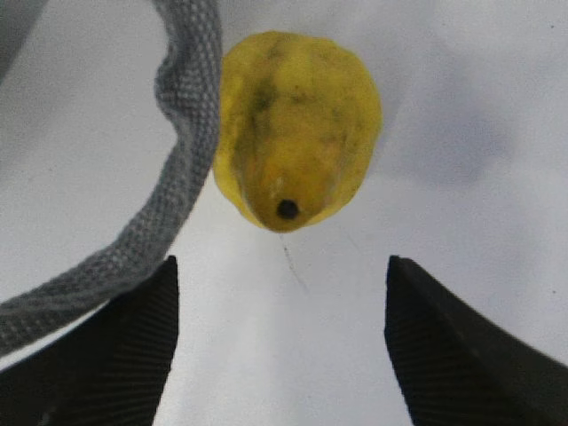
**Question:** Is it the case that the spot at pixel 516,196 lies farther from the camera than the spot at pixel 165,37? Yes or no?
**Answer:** Yes

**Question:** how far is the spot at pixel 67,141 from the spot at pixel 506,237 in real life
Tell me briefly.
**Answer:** Around 22.7 centimeters.

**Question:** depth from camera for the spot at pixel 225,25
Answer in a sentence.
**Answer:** That's 19.4 centimeters.

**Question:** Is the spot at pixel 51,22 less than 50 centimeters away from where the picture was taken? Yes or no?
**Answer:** Yes

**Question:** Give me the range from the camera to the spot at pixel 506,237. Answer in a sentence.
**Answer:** It's roughly 24.1 centimeters from the lens.

